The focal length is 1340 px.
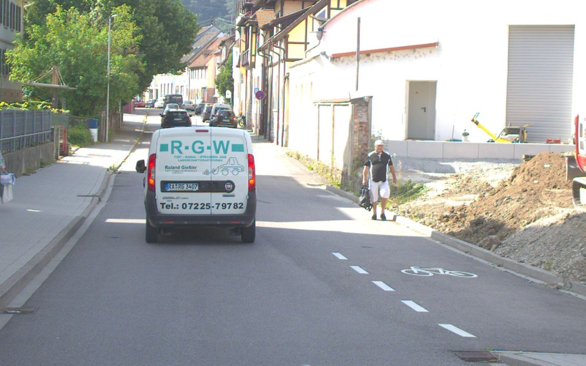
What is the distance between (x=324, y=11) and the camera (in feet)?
229

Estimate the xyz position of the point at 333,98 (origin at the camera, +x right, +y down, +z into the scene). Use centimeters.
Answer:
(146, -299, 4792)

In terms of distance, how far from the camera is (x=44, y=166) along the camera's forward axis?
39782mm

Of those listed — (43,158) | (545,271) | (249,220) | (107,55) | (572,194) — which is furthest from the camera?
(107,55)

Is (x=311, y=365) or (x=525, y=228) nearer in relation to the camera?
(x=311, y=365)

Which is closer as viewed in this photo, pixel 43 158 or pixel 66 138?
pixel 43 158

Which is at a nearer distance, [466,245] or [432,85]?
[466,245]

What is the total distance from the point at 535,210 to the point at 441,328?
430 inches

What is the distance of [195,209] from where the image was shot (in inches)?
804

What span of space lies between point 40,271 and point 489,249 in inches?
323

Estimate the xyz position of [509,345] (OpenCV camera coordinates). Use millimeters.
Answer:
(1781, 1326, 11074)

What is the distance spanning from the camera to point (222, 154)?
67.1 ft

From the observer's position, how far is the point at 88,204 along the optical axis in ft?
97.2

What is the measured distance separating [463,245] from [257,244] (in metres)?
3.81

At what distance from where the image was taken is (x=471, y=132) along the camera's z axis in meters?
45.9

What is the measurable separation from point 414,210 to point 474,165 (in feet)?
26.1

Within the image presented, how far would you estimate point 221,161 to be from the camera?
20456 millimetres

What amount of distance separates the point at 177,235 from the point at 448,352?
36.1 feet

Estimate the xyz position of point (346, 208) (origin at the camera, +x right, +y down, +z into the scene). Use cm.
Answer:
(126, 59, 3161)

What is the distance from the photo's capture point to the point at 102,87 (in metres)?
67.1

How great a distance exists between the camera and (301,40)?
7031 cm

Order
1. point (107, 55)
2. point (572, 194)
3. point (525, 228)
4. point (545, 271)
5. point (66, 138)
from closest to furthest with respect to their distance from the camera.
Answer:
point (545, 271) → point (525, 228) → point (572, 194) → point (66, 138) → point (107, 55)

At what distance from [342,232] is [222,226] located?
4.59 metres
